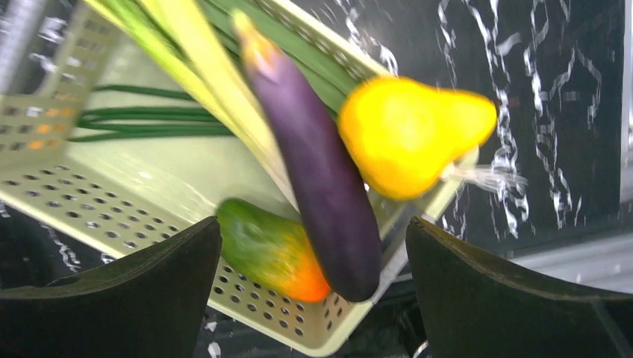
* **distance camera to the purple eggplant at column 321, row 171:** 7.8 inches
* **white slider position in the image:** No white slider in view
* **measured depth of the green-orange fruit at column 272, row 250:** 10.4 inches
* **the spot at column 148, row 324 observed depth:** 3.3 inches
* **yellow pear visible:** Yes
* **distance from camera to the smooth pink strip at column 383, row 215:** Not in view
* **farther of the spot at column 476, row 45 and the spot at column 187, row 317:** The spot at column 476, row 45
